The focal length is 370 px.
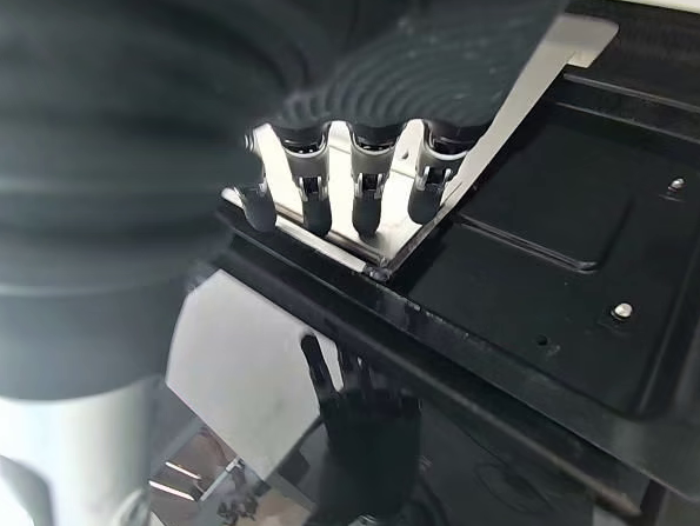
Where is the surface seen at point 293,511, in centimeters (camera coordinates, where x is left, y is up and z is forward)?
(2.7, -11.9, 17.2)

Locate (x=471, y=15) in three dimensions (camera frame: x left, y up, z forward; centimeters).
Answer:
(-2.1, 4.4, 7.0)

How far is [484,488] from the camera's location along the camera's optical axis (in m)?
0.163

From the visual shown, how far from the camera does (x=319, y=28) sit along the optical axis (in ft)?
0.205

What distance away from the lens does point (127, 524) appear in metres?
0.077

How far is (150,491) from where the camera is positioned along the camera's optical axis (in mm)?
87

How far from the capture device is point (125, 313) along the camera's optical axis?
0.193 ft

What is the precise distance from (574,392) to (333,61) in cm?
17.5

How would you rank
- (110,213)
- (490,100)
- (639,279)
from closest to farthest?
(110,213), (490,100), (639,279)

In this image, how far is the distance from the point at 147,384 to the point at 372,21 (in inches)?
2.99

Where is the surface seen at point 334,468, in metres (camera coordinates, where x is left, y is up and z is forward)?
(0.008, -0.102, 0.179)

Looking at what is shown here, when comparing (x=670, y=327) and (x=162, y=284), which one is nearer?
(x=162, y=284)

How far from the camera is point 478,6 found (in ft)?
0.224

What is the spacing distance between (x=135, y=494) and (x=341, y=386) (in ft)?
0.420

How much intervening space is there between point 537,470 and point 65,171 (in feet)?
0.603

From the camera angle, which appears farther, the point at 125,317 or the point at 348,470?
the point at 348,470

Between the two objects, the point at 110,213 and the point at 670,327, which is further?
the point at 670,327

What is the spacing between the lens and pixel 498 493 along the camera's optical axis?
0.525ft

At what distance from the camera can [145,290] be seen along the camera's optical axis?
60 mm

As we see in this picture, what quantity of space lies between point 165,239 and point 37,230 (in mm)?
16

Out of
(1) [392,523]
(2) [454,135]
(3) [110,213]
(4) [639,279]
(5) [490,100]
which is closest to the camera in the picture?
(3) [110,213]

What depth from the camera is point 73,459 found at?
0.058 meters

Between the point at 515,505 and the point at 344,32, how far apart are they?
18.3 centimetres
